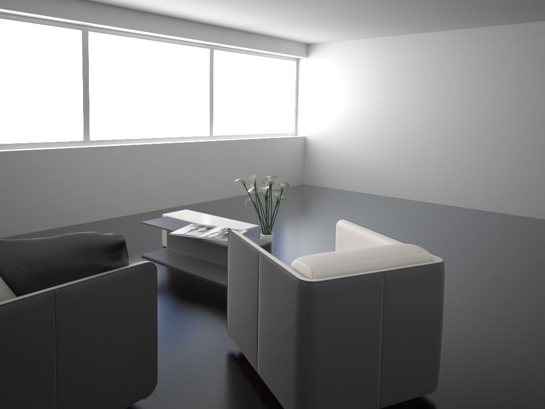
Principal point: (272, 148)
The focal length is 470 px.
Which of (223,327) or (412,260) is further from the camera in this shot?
(223,327)

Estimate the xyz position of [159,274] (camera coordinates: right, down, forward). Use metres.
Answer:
(-0.91, 1.01, 3.75)

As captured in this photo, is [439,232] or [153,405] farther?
[439,232]

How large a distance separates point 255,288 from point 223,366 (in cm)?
51

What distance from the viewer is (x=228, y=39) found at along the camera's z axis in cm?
686

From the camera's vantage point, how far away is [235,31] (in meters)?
6.96

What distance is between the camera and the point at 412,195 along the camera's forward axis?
23.4 feet

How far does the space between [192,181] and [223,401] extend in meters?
4.54

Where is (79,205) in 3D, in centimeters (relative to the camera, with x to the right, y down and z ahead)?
(-219, 65, 531)

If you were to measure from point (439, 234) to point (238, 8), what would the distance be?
3421 mm

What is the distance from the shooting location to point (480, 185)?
648 cm

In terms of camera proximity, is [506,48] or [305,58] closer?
[506,48]

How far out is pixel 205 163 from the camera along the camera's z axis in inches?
263

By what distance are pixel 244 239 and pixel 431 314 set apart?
0.95 m

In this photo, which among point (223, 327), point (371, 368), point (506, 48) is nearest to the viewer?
point (371, 368)

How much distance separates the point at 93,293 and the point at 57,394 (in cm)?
37

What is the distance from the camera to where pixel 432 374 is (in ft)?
6.98

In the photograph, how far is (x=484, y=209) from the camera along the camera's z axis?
6.46 m

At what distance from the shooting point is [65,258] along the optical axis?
187 centimetres

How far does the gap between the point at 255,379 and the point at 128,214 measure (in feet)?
12.7

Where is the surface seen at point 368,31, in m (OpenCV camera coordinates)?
(1.40, -1.71, 6.84)

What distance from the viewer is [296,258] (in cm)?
423

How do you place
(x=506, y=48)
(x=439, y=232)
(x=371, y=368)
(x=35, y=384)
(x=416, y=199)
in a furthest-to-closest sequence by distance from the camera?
(x=416, y=199) > (x=506, y=48) > (x=439, y=232) > (x=371, y=368) > (x=35, y=384)
